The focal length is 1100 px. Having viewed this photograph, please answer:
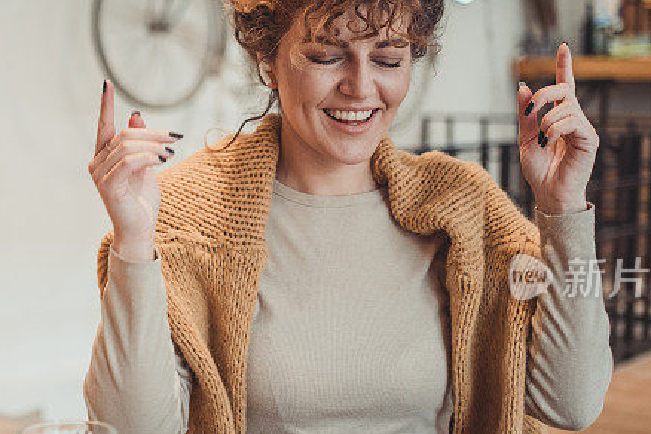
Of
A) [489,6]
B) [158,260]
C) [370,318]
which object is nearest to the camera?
[158,260]

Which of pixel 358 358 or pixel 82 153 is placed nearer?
pixel 358 358

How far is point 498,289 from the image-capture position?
1364mm

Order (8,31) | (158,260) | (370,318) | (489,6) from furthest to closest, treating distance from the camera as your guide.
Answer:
(489,6) > (8,31) > (370,318) > (158,260)

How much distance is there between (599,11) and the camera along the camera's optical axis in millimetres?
7116

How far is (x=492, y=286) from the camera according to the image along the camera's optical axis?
1367mm

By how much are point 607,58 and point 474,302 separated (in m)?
5.09

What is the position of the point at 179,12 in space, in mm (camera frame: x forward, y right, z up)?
(4610, -610, 849)

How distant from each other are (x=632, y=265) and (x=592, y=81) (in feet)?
5.40

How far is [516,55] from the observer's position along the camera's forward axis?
23.4ft

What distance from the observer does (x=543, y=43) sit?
716cm

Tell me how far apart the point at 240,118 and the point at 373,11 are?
3765 mm

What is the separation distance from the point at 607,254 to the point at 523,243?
3905 mm

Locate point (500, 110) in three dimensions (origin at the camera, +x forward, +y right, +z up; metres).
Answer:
(7.00, 1.08, 0.66)

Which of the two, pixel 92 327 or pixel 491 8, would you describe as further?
pixel 491 8

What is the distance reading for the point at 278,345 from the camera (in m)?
1.30

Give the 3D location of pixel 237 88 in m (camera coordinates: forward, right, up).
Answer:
(4.93, -0.39, 0.57)

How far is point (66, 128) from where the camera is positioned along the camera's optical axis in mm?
4186

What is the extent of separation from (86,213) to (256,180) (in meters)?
3.07

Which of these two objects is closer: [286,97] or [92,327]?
[286,97]

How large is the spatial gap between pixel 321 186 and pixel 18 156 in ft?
9.34

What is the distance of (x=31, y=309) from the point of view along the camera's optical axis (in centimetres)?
416

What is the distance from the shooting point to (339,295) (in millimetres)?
1340
